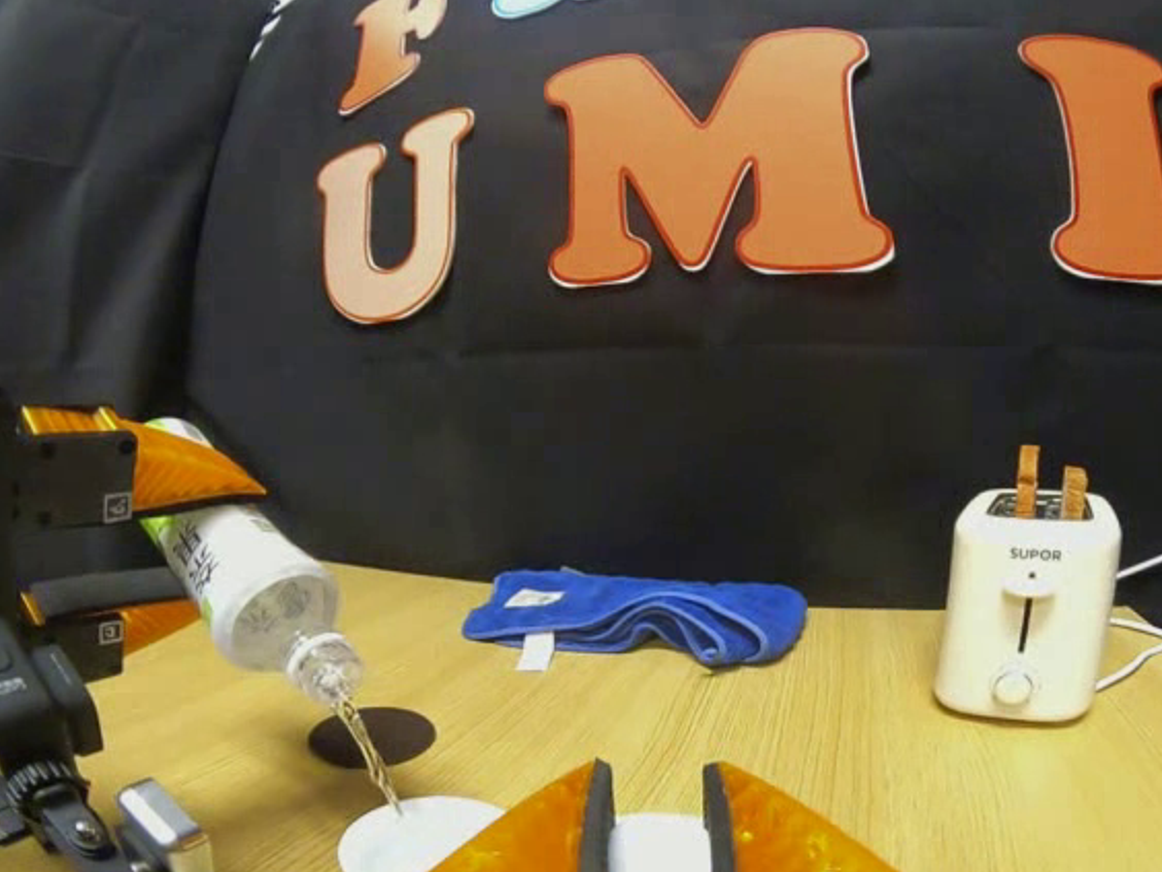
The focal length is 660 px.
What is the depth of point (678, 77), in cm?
60.1
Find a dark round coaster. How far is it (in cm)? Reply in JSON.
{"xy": [386, 730], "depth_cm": 42.1}
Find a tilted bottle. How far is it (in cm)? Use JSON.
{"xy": [242, 576], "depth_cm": 21.2}
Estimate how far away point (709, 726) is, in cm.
44.0
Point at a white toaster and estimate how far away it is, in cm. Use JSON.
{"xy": [1029, 607], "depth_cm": 36.3}
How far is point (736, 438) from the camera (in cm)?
65.3
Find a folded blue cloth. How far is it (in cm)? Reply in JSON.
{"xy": [637, 617], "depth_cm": 60.0}
